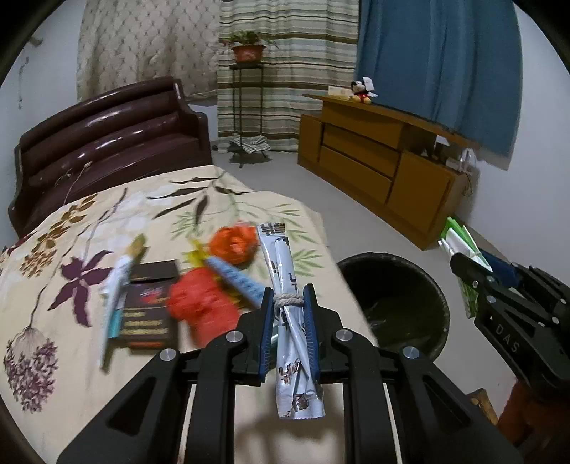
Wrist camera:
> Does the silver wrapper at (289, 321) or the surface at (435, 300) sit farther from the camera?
the surface at (435, 300)
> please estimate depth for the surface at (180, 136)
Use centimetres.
160.7 centimetres
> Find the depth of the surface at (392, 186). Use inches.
46.7 inches
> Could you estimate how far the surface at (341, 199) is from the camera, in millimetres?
1520 millimetres
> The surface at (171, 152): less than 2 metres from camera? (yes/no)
yes
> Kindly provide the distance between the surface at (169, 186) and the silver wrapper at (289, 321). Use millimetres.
406 millimetres
